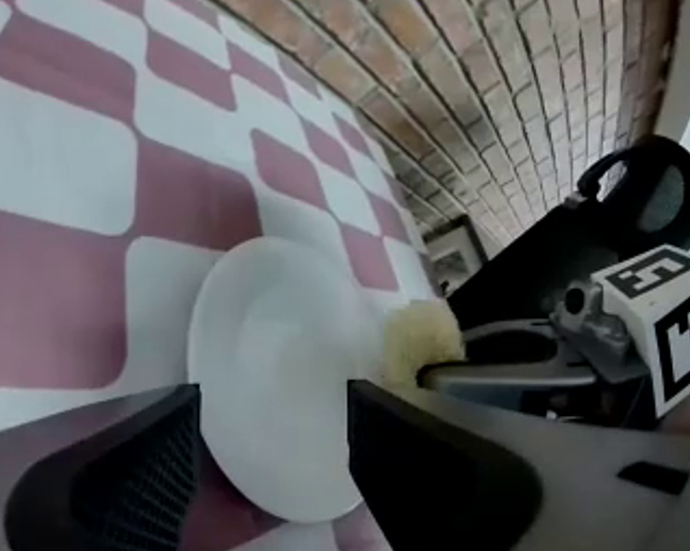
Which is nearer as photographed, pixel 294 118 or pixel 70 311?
pixel 70 311

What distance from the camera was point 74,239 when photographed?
103mm

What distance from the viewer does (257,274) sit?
179mm

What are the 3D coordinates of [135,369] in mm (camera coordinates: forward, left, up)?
(109, 77, -39)

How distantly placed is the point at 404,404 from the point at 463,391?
0.404ft

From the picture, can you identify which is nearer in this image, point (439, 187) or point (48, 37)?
point (48, 37)

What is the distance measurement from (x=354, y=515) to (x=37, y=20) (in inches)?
13.42

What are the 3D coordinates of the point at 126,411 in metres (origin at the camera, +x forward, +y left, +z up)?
(0.071, 0.054, -0.037)

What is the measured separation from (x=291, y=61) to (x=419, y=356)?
396 millimetres

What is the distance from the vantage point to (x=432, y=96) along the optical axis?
525 millimetres

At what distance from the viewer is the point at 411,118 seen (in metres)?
0.56

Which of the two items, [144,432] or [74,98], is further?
[74,98]

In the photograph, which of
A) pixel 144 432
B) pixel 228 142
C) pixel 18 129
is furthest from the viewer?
pixel 228 142

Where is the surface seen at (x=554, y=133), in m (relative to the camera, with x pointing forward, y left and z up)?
(0.748, -0.547, 0.336)

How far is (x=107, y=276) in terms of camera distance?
0.363ft

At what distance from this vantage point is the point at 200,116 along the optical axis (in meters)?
0.19

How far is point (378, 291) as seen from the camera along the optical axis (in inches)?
11.70

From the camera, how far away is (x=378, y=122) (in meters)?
0.55

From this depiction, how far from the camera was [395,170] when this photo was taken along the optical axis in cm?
70.4

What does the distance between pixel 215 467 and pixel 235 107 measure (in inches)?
9.68

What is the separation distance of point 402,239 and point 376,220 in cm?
5.7

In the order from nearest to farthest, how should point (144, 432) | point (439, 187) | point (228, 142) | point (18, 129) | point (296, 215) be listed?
point (144, 432) < point (18, 129) < point (228, 142) < point (296, 215) < point (439, 187)

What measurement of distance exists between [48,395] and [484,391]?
0.20m
